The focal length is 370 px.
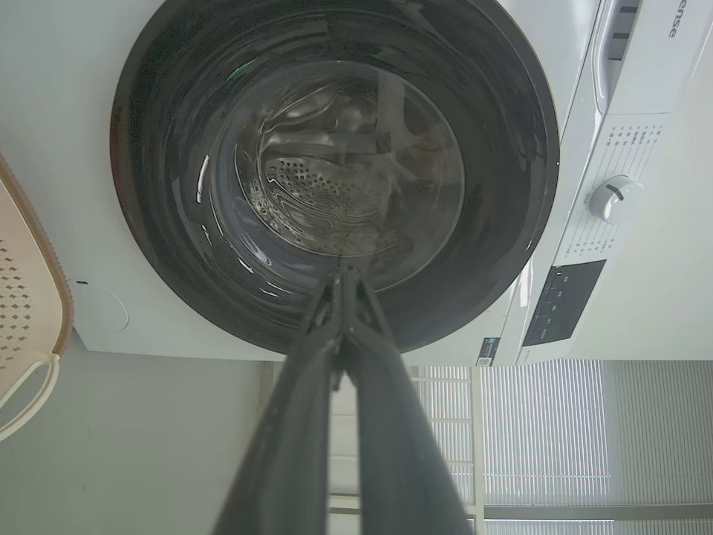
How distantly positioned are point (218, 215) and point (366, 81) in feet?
0.824

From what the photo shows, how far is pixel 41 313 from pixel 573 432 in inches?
80.51

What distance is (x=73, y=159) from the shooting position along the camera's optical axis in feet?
1.420

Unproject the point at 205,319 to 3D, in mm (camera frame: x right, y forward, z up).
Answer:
(-241, 577, -84)

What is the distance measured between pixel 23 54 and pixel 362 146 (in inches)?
15.44

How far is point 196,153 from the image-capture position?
1.371 feet

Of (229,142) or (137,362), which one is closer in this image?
(229,142)

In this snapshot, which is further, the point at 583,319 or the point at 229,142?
the point at 583,319

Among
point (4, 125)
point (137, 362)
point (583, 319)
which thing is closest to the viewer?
point (4, 125)

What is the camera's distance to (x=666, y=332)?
618 millimetres

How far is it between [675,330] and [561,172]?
0.418m

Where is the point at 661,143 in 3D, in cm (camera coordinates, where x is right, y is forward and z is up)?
(35.8, 41.6, 14.6)

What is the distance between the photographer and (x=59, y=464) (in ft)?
2.026

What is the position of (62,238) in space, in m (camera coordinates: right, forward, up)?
(-0.419, 0.502, 0.041)

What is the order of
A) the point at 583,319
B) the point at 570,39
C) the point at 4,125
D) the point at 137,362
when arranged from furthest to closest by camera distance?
the point at 137,362 → the point at 583,319 → the point at 4,125 → the point at 570,39

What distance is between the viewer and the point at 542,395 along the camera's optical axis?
1.767 meters

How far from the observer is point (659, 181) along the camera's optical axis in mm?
449

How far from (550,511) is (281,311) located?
1.838 metres

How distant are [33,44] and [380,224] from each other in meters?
0.447

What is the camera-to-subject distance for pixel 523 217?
1.375ft

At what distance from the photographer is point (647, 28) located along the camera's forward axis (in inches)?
13.57

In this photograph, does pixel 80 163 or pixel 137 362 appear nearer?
pixel 80 163

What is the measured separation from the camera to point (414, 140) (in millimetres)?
439
